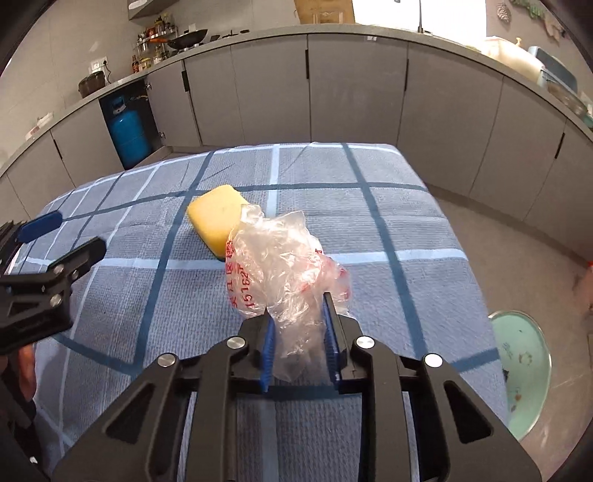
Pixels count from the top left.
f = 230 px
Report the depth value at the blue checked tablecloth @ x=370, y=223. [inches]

Approx. 8.4 in.

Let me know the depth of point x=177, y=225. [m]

Approx. 0.223 m.

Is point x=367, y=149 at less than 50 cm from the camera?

Yes.

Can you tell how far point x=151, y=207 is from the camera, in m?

Approx. 0.249 m.

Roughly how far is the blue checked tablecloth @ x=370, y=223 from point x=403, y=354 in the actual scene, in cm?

Approx. 12.5 cm.

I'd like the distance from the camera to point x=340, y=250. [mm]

Approx. 193 mm.

